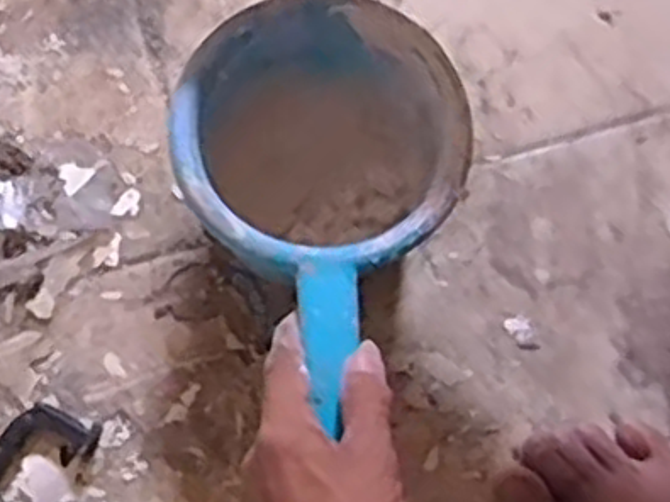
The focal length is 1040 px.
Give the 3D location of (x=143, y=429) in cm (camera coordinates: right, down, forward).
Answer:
(-11.0, 10.2, 58.6)

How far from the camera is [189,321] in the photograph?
604 millimetres

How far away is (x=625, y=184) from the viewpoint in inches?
25.20

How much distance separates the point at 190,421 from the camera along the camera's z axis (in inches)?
23.23

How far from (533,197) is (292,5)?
201mm

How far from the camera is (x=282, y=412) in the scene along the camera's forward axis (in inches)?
17.71

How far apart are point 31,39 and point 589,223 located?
360 millimetres

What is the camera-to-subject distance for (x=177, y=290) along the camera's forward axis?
1.991ft

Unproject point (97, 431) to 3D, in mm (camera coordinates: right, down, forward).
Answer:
(-135, 103, 582)

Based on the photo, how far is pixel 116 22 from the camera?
64.3cm

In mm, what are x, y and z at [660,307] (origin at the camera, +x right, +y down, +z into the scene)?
(191, 34, 622)

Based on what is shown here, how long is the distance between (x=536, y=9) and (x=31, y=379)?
0.384m

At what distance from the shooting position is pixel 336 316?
1.583 ft

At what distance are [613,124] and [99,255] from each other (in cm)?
32.3

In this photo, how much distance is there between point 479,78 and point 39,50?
27.2 centimetres

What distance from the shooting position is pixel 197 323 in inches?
23.77

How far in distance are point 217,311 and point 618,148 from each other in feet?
0.863

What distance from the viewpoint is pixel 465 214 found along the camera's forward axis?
63.0 cm
